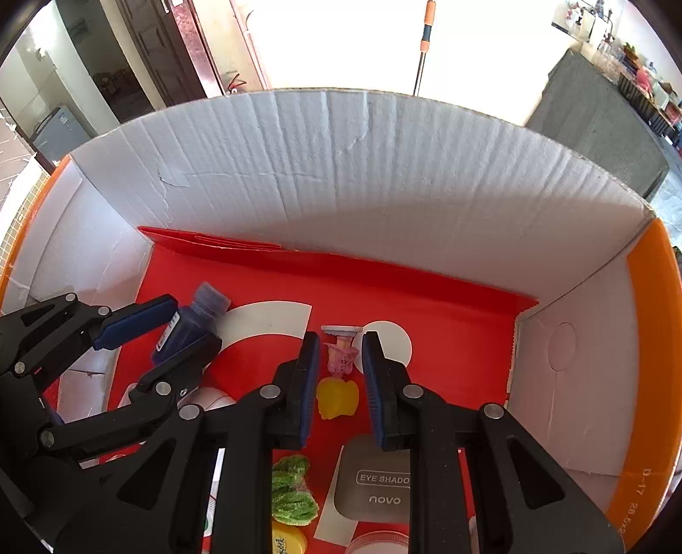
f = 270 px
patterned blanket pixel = Not in frame
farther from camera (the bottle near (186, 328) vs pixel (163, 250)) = Pixel (163, 250)
